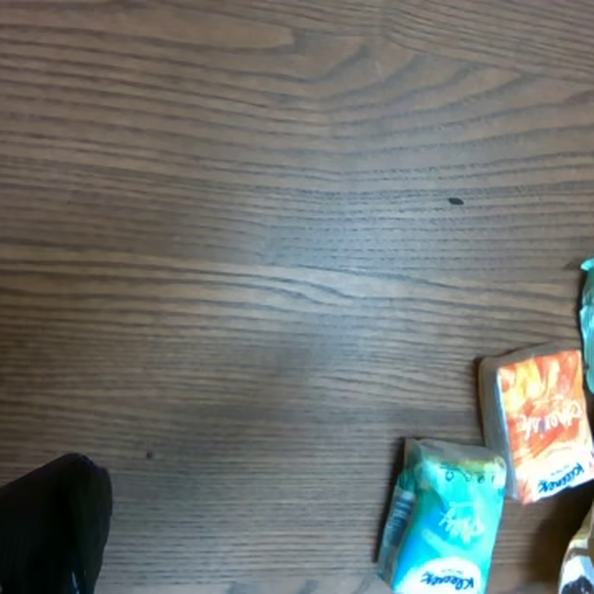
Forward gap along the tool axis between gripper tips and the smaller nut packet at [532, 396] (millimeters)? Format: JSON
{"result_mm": 156}
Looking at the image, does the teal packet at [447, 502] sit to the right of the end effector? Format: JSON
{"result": true}
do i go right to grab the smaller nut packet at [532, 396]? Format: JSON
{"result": true}
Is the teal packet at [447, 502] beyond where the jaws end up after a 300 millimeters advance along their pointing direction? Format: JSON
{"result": false}
